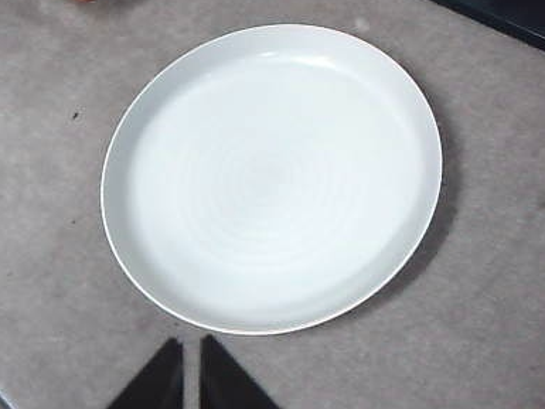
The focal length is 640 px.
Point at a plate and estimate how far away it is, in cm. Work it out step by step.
Location: (135, 249)
Edges: (102, 179), (440, 179)
Span in the image = 440 - 102 = 338 px
True span ≈ 18.4 cm
Distance = focal length * true span / span in the image = 640 * 18.4 / 338 = 34.8 cm
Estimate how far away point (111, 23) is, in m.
0.443
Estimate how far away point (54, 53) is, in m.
0.448
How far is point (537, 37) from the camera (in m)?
0.340
